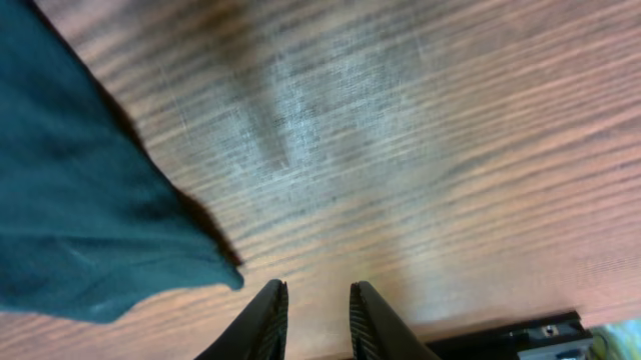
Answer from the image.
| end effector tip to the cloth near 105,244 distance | 8.1 cm |
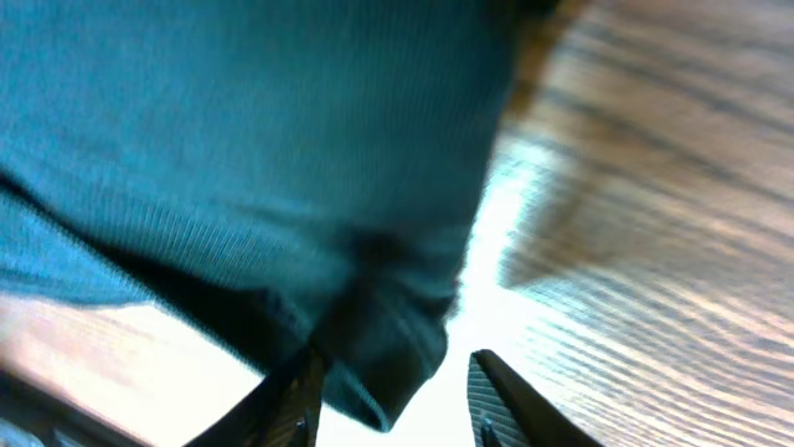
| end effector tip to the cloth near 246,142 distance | 6.5 cm |
